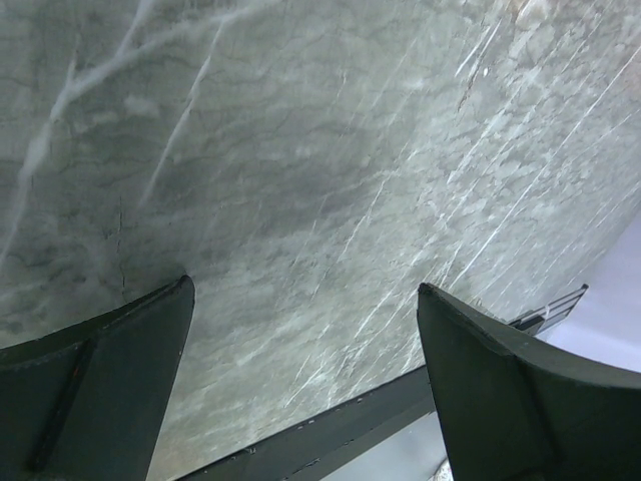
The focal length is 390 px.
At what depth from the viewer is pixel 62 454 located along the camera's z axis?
2.99 inches

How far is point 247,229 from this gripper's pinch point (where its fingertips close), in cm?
3.2

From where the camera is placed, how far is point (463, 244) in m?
0.281

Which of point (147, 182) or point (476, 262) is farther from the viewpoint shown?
point (476, 262)

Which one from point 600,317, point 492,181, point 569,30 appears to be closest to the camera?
point 569,30

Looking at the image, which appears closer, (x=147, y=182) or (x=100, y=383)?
(x=100, y=383)

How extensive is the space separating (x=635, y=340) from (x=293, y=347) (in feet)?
2.313

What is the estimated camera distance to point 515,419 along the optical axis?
0.074 metres

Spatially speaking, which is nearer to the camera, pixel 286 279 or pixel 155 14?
pixel 155 14

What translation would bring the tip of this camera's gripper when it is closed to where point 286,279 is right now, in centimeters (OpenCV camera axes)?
(-0.9, -0.1, 3.6)

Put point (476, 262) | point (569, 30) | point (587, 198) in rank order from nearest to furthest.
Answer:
point (569, 30)
point (476, 262)
point (587, 198)

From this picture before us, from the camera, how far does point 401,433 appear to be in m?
0.477

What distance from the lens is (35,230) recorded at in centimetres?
10.9

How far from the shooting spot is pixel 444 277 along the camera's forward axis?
0.964 feet

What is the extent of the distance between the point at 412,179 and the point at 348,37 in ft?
0.283

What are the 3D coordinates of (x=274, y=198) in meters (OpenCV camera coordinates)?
(-0.017, -0.017, 0.154)

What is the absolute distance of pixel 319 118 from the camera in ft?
0.474

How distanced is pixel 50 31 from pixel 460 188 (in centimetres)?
20.7

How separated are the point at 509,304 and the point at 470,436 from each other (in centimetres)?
39.7

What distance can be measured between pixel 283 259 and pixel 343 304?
0.067 meters

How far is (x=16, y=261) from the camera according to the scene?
4.33 inches

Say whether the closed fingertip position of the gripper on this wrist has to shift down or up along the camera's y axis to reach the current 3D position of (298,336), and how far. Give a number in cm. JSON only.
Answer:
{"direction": "down", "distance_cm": 3.5}

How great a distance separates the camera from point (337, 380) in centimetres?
28.5

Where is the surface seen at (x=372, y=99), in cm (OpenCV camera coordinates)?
(2.1, -5.6, 15.4)

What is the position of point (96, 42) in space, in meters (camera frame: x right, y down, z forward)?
(-0.053, -0.048, 0.093)

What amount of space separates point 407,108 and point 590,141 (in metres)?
0.238

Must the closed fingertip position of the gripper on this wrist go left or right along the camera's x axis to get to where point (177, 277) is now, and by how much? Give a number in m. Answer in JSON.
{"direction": "left", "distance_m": 0.047}
